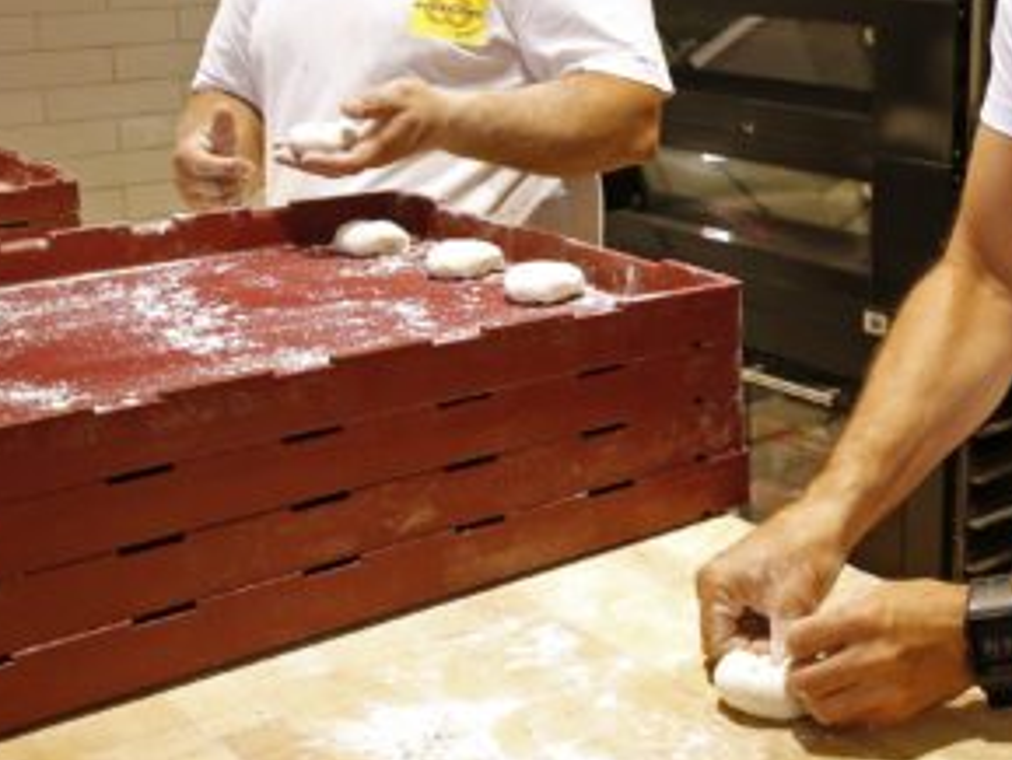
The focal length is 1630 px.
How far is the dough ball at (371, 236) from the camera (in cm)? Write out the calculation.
Opposite edges: (331, 239), (412, 236)
Actual size ~ 8.3 cm
Apparent size = sqrt((412 - 331)**2 + (239 - 236)**2) = 81 px
Depth = focal length * actual size / apparent size = 1630 * 8.3 / 81 = 167.0 cm
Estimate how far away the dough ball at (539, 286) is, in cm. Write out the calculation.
Opposite edges: (502, 283), (588, 284)
Actual size ~ 7.6 cm
Apparent size = sqrt((588 - 502)**2 + (284 - 283)**2) = 86 px
Depth = focal length * actual size / apparent size = 1630 * 7.6 / 86 = 144.0 cm
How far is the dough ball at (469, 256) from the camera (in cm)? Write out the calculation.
Opposite edges: (423, 259), (505, 259)
Actual size ~ 7.9 cm
Apparent size = 505 - 423 = 82 px
Depth = focal length * actual size / apparent size = 1630 * 7.9 / 82 = 157.0 cm
